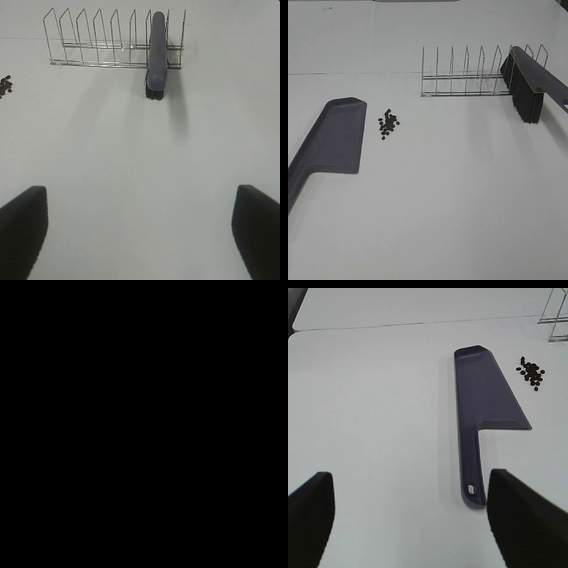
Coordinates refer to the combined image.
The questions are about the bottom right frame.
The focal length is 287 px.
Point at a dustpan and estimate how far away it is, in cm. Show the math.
Position in the image: (480, 399)
Endpoints: (457, 428), (530, 425)
Span in the image = √((530 − 457)² + (428 − 425)²) = 73 px
Physical span ≈ 10.9 cm
Depth = focal length × physical span / span in the image = 287 × 10.9 / 73 = 42.9 cm
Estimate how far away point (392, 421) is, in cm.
46.2
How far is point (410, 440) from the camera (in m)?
0.44
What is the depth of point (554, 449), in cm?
41.2
